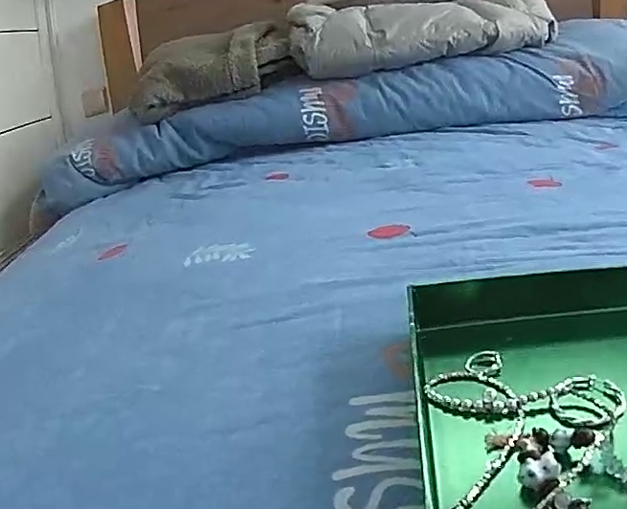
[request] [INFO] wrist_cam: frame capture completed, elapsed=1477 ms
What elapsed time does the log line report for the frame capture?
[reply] The log line reports an elapsed time of 1477 ms.
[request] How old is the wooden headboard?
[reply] The age of the headboard cannot be determined from the photo.
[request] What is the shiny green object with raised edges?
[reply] It is a tray or shallow box.
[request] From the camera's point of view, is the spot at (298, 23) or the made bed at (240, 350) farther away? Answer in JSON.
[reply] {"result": "spot at (298, 23)"}
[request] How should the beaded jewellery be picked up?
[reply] Gently, without pulling the strands.
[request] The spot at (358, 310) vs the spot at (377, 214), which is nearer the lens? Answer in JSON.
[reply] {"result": "spot at (358, 310)"}
